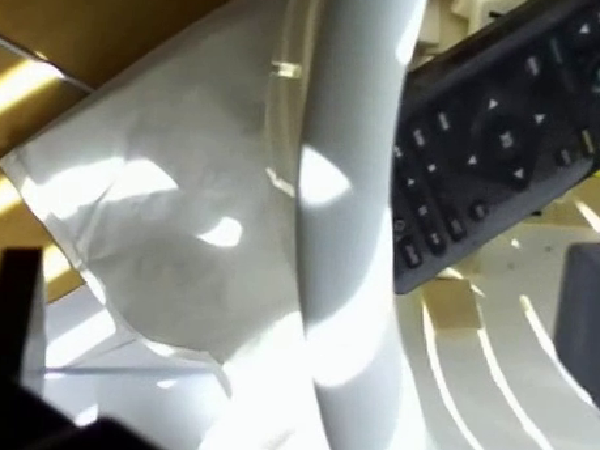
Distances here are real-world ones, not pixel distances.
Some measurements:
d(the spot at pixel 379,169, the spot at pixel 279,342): 18 centimetres
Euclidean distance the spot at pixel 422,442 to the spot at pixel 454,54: 14 centimetres
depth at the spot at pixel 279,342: 34 centimetres
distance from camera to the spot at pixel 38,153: 29 centimetres
